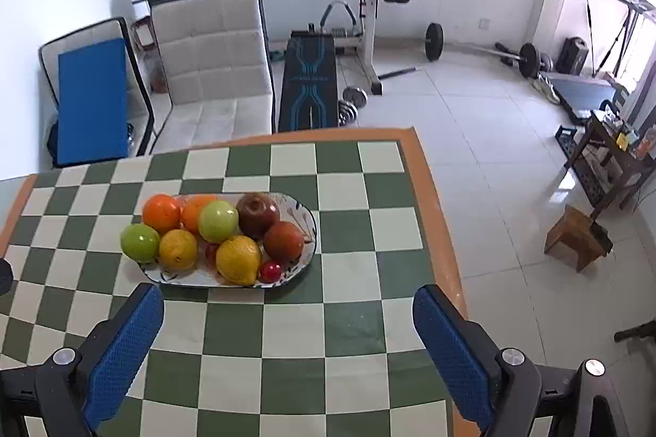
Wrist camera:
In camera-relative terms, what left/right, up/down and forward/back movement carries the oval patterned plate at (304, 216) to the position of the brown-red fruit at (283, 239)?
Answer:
Left 3.2 cm; down 2.7 cm; back 5.9 cm
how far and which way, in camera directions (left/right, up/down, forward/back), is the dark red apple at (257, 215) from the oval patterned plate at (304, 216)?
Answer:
Left 6.8 cm; up 0.5 cm; back 3.7 cm
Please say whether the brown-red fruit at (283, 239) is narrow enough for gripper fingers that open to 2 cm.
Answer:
No
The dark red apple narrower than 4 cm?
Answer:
No
